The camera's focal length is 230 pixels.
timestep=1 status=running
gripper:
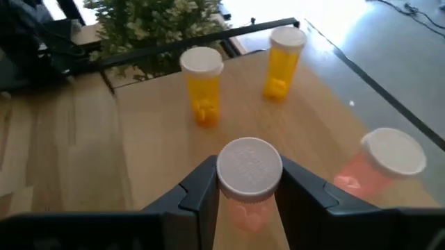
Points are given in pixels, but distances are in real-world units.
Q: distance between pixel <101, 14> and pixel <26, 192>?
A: ~25.9cm
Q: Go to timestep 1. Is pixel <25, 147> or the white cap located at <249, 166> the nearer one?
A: the white cap located at <249, 166>
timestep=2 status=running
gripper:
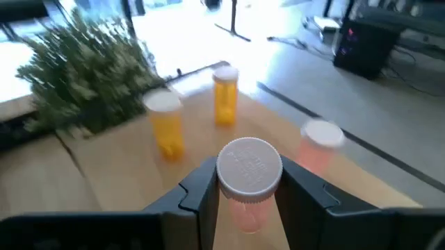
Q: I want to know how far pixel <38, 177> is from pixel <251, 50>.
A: ~255.0cm
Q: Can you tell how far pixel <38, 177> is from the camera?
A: ~35.7cm
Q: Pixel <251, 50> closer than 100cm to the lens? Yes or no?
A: no
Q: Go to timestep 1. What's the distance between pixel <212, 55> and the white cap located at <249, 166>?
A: ~9.3cm
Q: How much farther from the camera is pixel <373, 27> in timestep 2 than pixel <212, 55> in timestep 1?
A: 190.5cm
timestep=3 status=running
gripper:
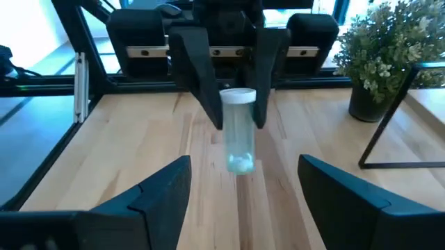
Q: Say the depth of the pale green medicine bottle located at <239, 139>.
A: ~16.9cm
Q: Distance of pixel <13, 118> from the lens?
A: ~48.4cm
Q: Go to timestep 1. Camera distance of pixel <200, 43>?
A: ~22.0cm
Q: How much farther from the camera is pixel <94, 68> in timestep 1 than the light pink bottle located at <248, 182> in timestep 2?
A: 36.7cm
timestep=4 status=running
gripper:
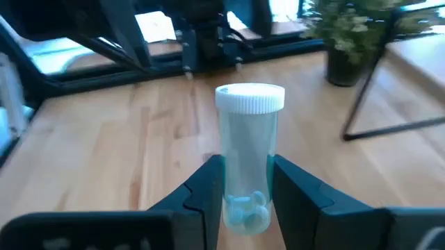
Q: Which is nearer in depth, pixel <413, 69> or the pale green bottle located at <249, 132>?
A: the pale green bottle located at <249, 132>
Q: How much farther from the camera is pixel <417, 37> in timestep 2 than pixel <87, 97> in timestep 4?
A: 176.6cm
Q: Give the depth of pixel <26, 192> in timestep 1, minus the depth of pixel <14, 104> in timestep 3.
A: -22.2cm
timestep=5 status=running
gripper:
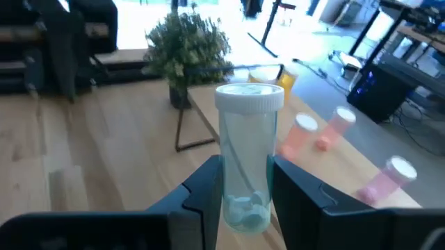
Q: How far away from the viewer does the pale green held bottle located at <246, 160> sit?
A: ~9.4cm
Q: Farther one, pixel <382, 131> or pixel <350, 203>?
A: pixel <382, 131>
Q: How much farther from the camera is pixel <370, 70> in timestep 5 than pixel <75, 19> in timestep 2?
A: 207.2cm
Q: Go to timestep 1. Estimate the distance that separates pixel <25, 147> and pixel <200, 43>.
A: ~33.3cm
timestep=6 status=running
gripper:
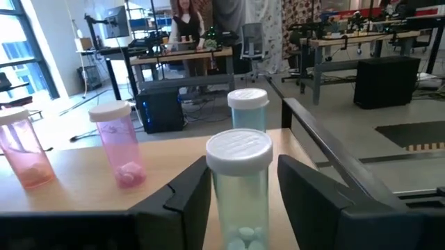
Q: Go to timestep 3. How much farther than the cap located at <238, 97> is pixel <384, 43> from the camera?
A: ~18.6cm
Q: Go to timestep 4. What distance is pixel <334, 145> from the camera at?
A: ~32.3cm
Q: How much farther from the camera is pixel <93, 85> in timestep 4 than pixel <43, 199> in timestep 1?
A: 17.2cm
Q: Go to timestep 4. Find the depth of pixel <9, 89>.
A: ~39.9cm
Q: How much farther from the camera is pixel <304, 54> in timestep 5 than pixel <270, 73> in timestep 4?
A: 280.3cm
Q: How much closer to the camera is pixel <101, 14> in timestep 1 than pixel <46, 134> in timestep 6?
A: 251.2cm
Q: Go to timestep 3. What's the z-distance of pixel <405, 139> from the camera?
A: ~41.6cm
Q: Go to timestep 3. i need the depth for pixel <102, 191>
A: ~34.2cm
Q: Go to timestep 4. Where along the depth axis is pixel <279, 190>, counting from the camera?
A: ~8.8cm
